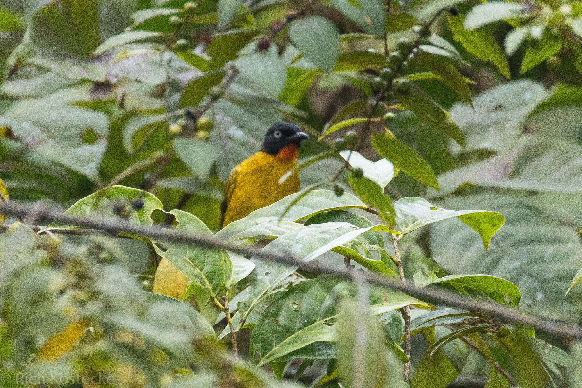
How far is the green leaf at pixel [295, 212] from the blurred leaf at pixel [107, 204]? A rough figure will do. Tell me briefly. I get 16 cm.
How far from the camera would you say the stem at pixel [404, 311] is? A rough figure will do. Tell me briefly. 62 cm.
